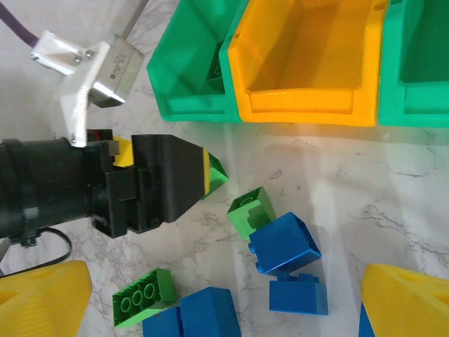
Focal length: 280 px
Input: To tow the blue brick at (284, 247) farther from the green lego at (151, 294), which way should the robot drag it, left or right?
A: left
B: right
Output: B
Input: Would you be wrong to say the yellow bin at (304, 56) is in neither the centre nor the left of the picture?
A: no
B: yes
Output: A
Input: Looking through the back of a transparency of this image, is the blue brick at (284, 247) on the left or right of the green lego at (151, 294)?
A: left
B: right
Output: A
